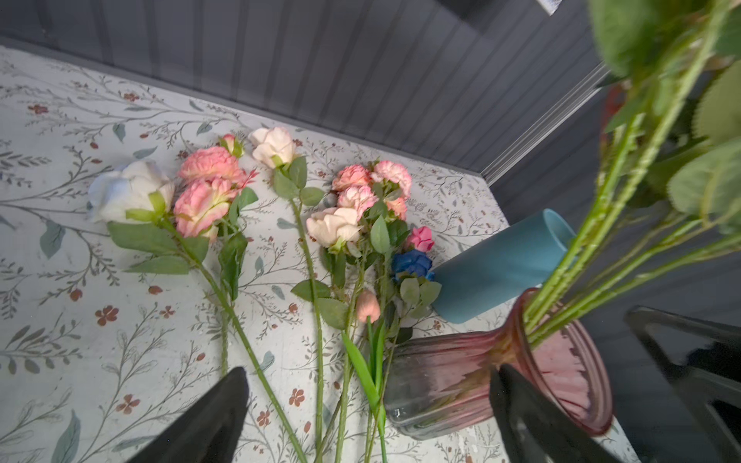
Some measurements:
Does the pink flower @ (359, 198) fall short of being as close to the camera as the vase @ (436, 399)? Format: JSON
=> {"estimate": "yes"}
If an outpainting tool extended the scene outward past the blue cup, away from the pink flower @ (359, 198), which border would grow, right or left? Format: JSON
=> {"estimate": "right"}
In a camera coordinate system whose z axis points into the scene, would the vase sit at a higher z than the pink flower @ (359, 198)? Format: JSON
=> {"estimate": "no"}
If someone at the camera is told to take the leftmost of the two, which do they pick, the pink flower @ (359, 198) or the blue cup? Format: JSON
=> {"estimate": "the pink flower"}
